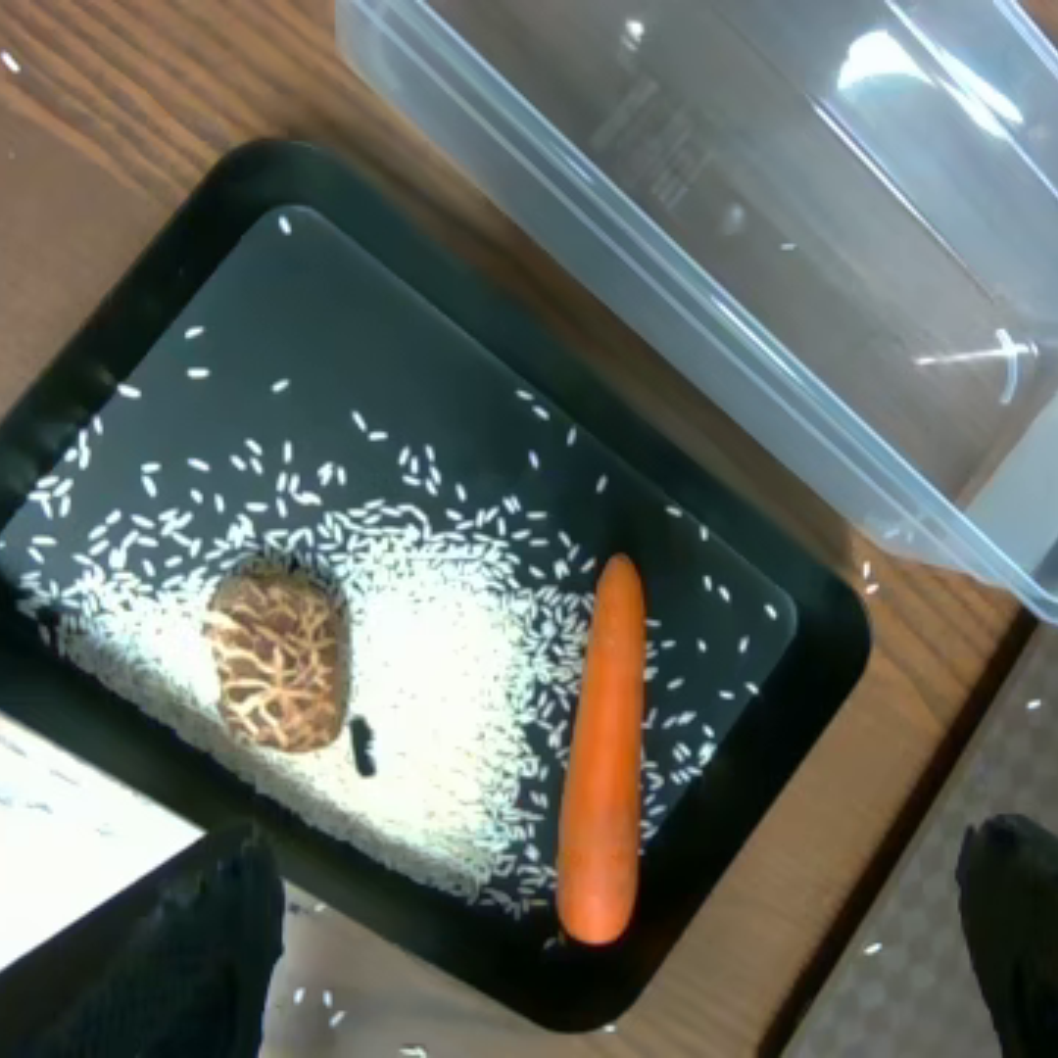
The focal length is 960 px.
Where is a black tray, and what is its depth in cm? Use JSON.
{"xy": [568, 985], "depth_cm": 35.1}
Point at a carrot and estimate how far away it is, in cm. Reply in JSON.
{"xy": [601, 812], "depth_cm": 34.0}
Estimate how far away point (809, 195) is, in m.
0.37
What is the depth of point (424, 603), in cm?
34.0
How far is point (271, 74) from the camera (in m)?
0.32
